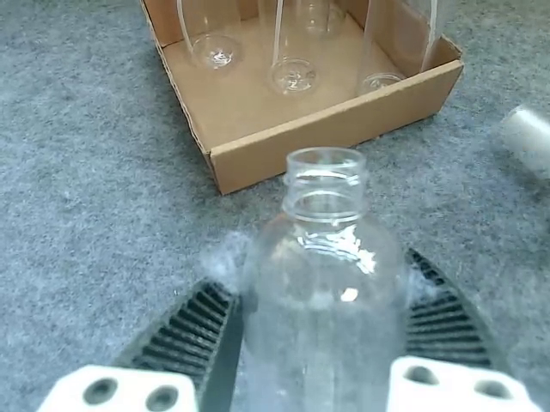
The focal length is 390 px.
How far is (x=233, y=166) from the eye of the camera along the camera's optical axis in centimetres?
20.2

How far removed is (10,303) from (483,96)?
12.02 inches

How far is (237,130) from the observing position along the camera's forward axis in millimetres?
250

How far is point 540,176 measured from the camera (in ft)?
0.737

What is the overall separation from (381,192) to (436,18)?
9.9cm

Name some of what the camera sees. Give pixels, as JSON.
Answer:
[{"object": "clear bottle", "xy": [326, 284]}]

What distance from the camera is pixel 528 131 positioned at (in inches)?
8.93

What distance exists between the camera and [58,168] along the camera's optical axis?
0.243 meters

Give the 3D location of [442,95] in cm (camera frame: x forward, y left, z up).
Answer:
(23.3, -10.0, 6.6)

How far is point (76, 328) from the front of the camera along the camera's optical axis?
193 mm

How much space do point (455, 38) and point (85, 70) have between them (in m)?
0.274

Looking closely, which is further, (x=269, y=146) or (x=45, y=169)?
(x=45, y=169)

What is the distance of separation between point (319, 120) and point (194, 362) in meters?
0.141

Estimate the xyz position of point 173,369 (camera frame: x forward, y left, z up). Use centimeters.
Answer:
(8.8, 2.3, -3.7)

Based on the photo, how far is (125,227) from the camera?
0.220 metres

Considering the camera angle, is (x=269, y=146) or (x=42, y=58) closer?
(x=269, y=146)

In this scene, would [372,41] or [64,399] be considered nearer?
[64,399]

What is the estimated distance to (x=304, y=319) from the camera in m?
0.107
